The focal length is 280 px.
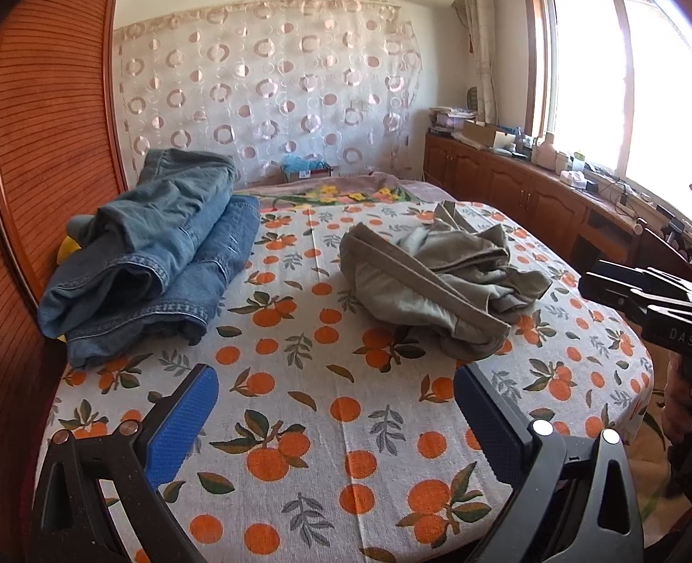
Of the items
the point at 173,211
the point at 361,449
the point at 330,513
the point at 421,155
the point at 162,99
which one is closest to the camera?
the point at 330,513

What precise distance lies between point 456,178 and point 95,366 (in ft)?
7.21

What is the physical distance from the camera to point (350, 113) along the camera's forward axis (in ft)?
6.13

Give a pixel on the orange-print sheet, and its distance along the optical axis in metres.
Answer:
(343, 441), 0.166 metres

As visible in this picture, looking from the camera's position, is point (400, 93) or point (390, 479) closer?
point (390, 479)

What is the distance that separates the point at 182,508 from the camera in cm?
11.2

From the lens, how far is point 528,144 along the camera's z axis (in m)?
1.49

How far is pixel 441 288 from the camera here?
0.22 meters

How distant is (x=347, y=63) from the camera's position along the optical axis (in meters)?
1.63

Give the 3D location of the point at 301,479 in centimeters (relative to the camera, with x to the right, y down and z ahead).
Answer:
(-2.6, 12.1, 14.3)

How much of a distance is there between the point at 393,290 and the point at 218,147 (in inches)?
79.83

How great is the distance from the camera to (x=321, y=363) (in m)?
0.22

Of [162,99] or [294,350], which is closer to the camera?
[294,350]

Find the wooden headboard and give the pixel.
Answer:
(42, 164)

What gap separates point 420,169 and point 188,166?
228.7 cm

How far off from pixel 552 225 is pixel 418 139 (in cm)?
137.2

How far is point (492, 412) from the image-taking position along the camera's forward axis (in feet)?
0.24

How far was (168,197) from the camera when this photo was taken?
0.711ft

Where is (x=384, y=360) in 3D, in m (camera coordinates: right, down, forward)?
(0.032, 0.064, 0.224)
